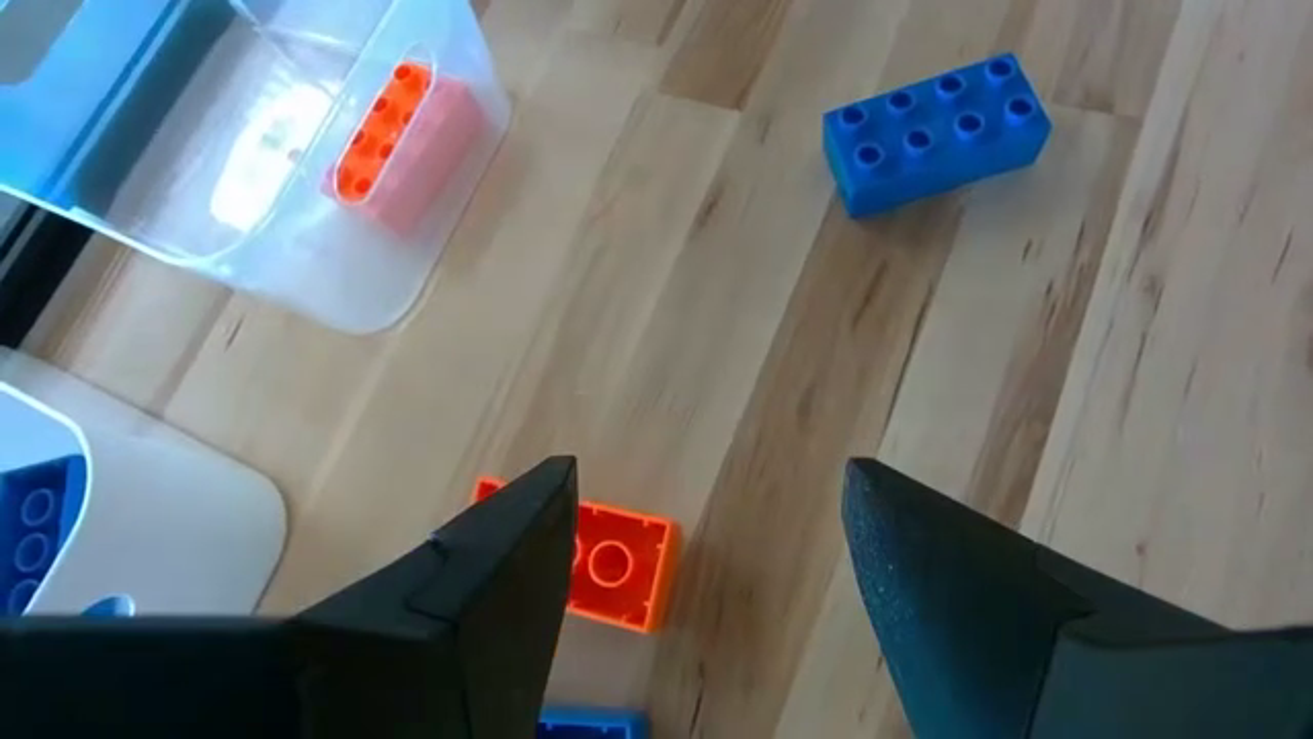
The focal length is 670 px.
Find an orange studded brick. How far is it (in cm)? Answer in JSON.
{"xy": [612, 565], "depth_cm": 19.5}
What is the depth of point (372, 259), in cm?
23.0
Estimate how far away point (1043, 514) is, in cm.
19.2
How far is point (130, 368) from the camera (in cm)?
28.1
